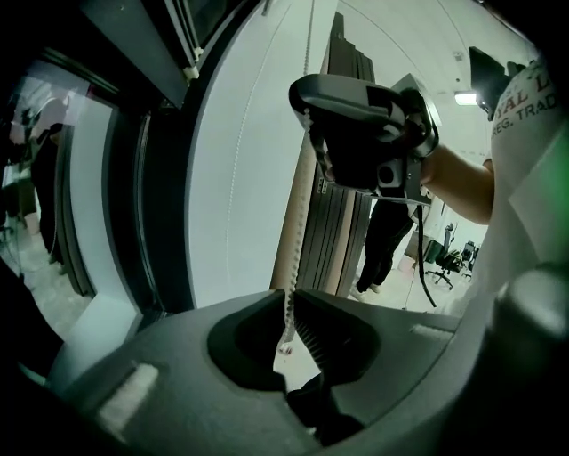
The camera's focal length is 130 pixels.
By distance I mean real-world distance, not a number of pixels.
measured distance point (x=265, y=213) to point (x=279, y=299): 0.248 m.
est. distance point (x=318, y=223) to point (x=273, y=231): 0.204 m.
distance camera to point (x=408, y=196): 0.113 m.
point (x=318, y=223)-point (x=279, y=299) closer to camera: Point (x=279, y=299).
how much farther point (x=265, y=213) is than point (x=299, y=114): 0.220 m.
